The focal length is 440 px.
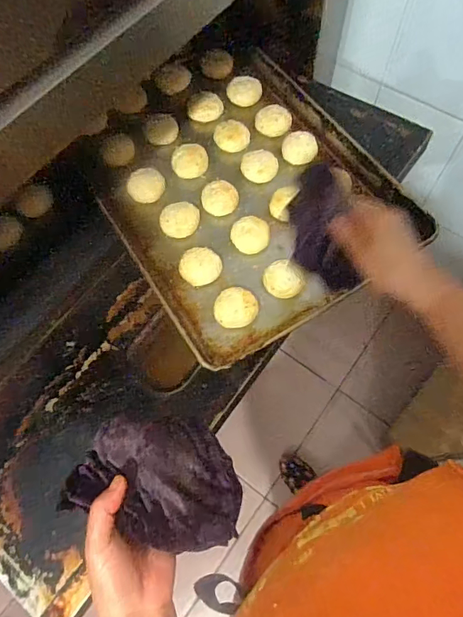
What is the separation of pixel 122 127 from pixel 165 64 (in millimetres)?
159

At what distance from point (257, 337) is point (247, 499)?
869 millimetres

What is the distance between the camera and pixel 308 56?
0.808 m

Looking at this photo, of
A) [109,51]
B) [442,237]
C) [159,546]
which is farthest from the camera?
[442,237]

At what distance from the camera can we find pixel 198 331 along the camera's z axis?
64.0cm

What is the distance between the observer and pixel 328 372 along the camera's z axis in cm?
147.3

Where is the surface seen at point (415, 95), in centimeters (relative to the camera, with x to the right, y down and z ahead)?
(40.6, -46.9, 97.0)

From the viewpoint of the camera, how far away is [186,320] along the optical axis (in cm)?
64.2

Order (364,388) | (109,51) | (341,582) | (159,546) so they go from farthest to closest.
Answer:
(364,388) > (109,51) > (159,546) > (341,582)

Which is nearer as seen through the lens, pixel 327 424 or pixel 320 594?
pixel 320 594

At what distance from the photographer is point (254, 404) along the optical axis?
1.488 meters

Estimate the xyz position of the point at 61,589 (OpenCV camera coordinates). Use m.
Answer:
(-0.197, 0.324, 0.512)

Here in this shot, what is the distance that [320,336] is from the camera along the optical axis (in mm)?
1469

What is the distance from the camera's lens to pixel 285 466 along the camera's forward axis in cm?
136.3

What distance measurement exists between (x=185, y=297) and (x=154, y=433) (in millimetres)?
266

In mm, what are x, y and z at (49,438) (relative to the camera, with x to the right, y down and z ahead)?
(-243, 174, 590)

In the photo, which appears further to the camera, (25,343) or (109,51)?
(109,51)

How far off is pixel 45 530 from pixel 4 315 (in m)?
0.317

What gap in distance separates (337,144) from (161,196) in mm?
314

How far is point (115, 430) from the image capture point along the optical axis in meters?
0.445

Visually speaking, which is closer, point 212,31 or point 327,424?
point 212,31

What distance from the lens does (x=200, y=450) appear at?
1.409 feet

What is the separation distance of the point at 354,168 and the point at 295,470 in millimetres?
936
